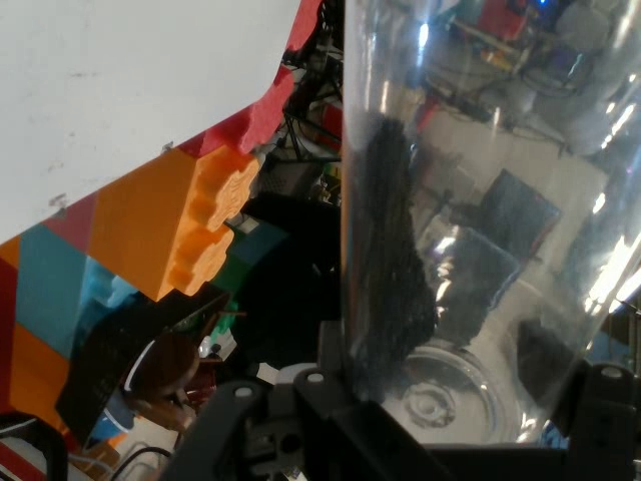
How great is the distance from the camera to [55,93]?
1.165 ft

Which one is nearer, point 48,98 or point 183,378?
point 48,98

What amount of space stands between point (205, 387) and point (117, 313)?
28.6 centimetres

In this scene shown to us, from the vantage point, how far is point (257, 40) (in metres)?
0.56

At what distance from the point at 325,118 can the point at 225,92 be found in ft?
7.00

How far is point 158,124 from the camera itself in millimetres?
483

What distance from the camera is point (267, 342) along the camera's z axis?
218.0 centimetres

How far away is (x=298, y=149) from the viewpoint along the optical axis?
7.599 ft

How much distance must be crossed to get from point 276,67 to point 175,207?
32.0 centimetres

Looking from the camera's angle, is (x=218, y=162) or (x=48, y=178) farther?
(x=218, y=162)

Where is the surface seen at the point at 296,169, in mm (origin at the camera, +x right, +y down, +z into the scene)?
(-91, -284, 2389)

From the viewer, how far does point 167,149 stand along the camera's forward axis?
521mm

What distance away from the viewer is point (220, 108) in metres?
0.57

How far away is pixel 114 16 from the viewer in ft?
1.20

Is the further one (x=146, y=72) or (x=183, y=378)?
(x=183, y=378)

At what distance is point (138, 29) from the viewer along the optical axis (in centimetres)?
39.3

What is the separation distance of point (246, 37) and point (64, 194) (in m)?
0.22

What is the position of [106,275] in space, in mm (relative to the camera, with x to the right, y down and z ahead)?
(-377, 59, 1076)

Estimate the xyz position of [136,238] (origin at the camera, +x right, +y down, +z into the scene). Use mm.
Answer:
(-285, -4, 947)

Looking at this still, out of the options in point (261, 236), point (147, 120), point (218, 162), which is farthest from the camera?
point (261, 236)

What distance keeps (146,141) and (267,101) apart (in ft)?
1.09

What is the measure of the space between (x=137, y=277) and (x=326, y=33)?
1064mm

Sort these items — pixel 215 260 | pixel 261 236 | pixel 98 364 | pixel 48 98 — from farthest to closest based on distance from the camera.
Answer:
pixel 261 236 → pixel 98 364 → pixel 215 260 → pixel 48 98
